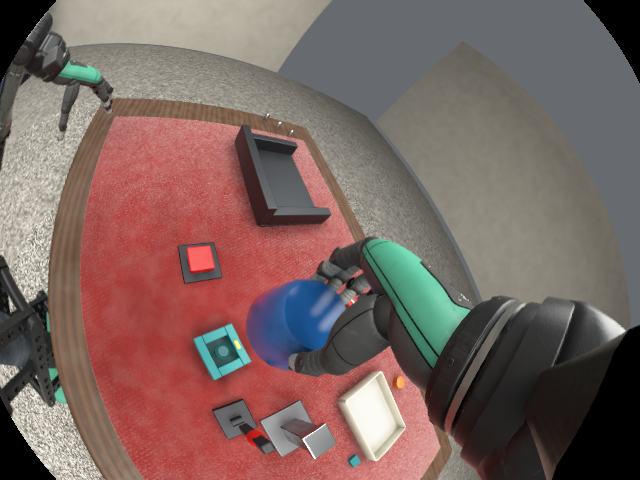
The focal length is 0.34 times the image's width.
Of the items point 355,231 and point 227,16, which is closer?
point 355,231

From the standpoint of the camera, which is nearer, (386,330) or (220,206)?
(386,330)

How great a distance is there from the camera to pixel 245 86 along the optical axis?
273.5cm

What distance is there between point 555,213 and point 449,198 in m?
3.203

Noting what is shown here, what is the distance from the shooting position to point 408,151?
236.39 inches

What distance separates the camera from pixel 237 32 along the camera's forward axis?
2633mm

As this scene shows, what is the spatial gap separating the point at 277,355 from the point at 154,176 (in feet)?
1.813

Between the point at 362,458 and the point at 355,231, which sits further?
the point at 355,231

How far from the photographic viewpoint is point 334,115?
13.988ft

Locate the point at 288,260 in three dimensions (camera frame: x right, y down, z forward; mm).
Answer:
(-85, 56, 576)

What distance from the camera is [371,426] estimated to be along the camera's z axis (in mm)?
428

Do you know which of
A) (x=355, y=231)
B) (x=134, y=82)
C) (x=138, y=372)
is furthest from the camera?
(x=134, y=82)

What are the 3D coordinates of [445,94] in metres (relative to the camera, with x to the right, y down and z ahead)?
(3.831, -4.442, 4.706)

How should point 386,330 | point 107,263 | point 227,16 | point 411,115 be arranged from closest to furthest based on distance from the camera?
point 386,330, point 107,263, point 227,16, point 411,115

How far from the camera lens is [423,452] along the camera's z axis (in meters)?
0.449

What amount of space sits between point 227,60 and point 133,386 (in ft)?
16.473

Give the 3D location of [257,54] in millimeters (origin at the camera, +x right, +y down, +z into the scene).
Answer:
(-1366, -4054, 3316)

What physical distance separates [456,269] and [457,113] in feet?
14.703

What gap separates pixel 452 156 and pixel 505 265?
336.4 cm

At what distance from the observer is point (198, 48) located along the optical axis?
101.41 inches

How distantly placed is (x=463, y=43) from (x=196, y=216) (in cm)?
856.4

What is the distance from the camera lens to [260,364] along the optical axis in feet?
1.282

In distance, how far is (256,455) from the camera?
10.39 inches
